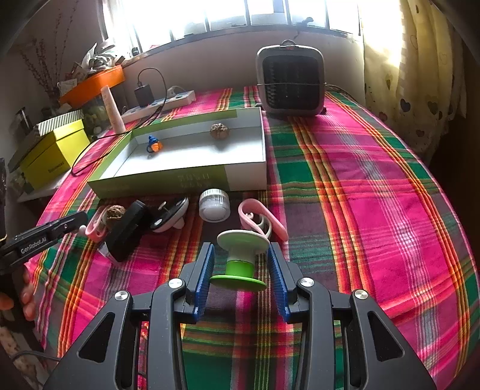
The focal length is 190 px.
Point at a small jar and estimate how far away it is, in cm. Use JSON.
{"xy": [214, 205], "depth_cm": 15.2}
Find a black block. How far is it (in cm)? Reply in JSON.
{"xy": [126, 231], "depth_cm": 14.6}
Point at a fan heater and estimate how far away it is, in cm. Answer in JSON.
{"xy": [291, 84], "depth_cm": 25.1}
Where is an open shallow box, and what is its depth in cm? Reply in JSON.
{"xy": [180, 180], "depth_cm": 18.4}
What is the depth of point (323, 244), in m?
0.14
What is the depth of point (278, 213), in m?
0.16
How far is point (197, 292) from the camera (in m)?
0.07
